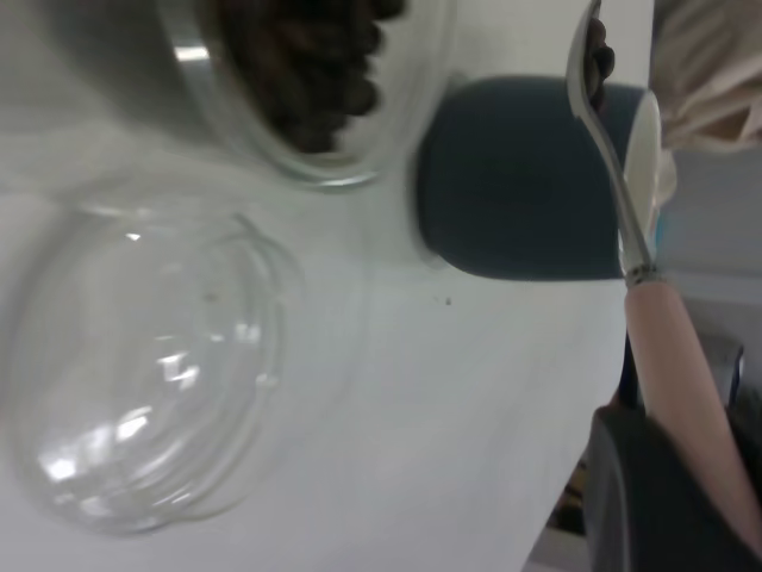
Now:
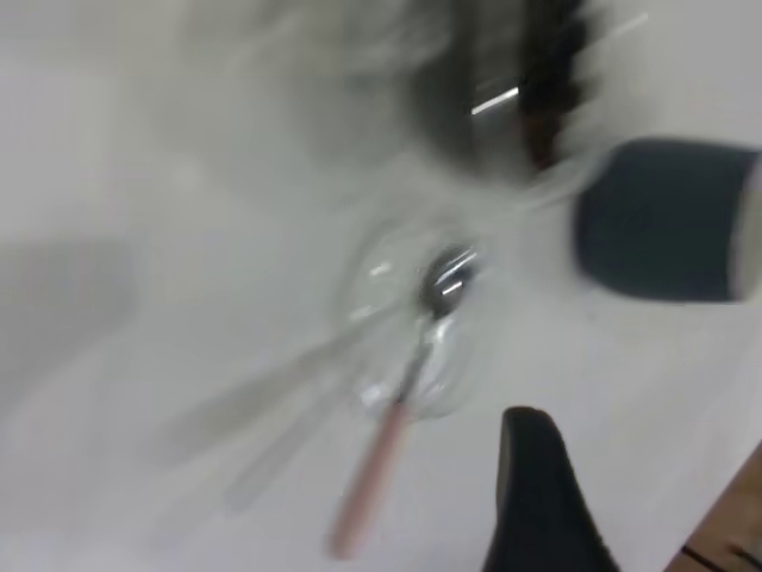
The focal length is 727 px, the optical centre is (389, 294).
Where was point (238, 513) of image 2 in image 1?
out of view
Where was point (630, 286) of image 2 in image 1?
[489, 266]
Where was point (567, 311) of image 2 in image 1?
[414, 299]
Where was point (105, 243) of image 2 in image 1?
out of view
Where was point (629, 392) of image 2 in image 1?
[491, 378]
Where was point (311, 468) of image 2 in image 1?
out of view
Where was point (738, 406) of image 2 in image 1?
[599, 364]
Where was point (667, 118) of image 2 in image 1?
[522, 48]
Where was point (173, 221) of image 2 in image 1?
out of view
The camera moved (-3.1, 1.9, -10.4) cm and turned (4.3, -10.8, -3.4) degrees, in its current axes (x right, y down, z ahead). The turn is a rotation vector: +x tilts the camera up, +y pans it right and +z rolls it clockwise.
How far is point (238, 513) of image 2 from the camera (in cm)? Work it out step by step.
Same point in image 1: out of view, so can't triangulate
Estimated depth ≈ 26.0 cm
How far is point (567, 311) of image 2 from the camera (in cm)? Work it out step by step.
Same point in image 1: (414, 299)
Lens distortion: small
With the camera's turn undone = (414, 299) rotated by (-4.3, 10.8, 3.4) degrees = (552, 360)
Parallax in y = 360 - 311 = 49 px
Pixels from centre = 360 - 294 = 66 px
Depth = (focal length × move down - pixels from centre × move ahead) / parallax = (727 × 1.9 - 66 × (-10.4)) / 49 = (1381.3 - (-686.4)) / 49 = 2067.7 / 49 = 42.2 cm
